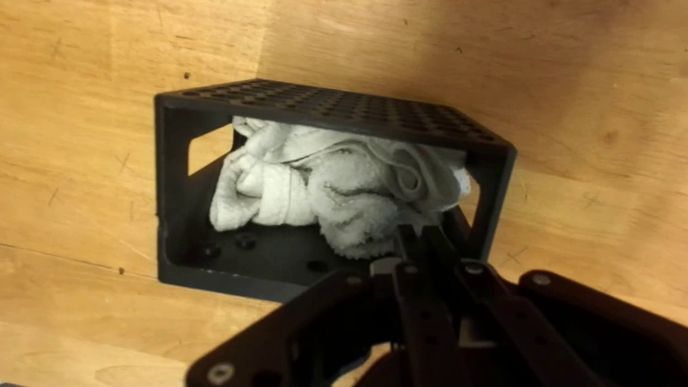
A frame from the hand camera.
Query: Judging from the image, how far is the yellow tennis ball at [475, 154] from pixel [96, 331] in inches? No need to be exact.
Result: not in this picture
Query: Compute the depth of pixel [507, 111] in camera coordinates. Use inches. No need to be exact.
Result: 11 inches
